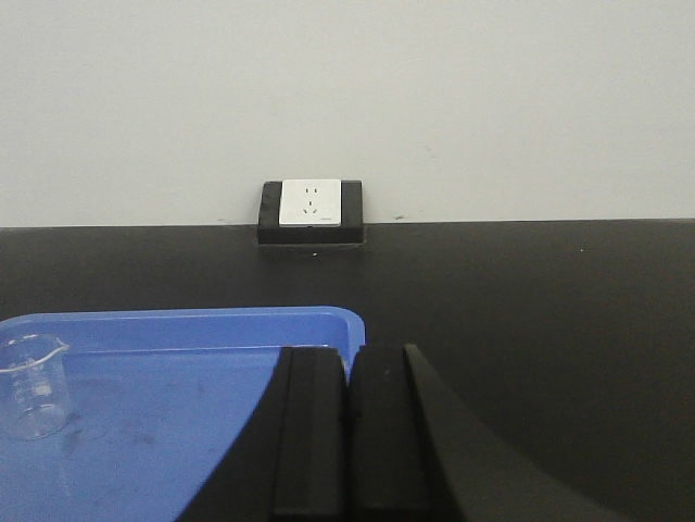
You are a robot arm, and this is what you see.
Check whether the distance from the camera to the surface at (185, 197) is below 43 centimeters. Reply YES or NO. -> NO
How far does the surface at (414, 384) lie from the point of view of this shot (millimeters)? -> 98 millimeters
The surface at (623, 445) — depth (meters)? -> 0.365 meters
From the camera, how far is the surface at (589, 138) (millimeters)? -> 781 millimeters
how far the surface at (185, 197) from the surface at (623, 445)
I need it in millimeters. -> 659 millimeters
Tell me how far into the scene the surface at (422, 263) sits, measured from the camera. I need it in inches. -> 26.4 inches
